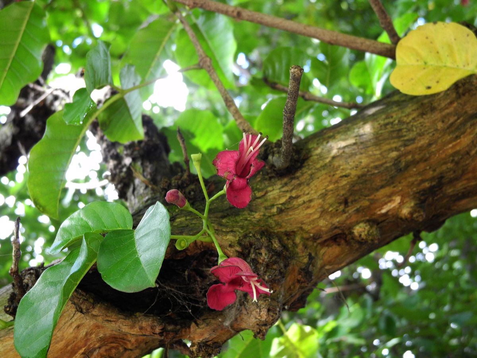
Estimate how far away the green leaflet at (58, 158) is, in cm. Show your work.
Edges: (88, 117), (54, 218)
True span ≈ 5.4 cm
Apparent span = √((88 - 54)² + (218 - 117)²) = 107 px
Focal length ≈ 880 px
Depth = focal length · true span / apparent span = 880 · 5.4 / 107 = 44.4 cm
